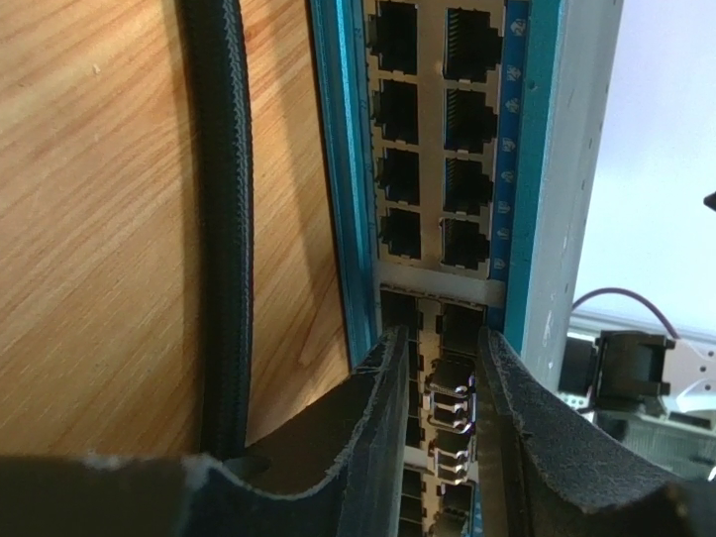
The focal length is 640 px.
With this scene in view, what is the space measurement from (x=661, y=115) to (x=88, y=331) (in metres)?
0.771

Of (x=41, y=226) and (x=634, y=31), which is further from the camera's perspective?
(x=634, y=31)

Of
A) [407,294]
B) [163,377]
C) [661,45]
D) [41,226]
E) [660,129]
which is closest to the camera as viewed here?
[41,226]

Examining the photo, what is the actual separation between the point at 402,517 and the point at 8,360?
148mm

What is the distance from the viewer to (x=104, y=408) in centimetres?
8.6

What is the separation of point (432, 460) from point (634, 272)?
769 mm

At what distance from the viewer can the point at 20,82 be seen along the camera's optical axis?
0.066 m

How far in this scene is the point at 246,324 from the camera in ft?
0.337

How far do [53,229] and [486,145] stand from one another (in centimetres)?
7.4

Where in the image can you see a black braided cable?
(227, 197)

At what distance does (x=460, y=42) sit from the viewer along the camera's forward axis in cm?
11.0

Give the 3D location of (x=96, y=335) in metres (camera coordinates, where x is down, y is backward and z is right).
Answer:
(0.008, -0.082, -0.031)

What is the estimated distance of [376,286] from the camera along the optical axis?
0.151 metres

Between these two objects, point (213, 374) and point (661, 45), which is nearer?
point (213, 374)

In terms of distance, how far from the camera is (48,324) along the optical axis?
75 millimetres

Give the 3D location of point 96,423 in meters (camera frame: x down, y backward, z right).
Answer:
(0.019, -0.085, -0.032)

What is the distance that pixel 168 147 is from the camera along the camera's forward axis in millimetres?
87

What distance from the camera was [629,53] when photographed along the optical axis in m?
0.693
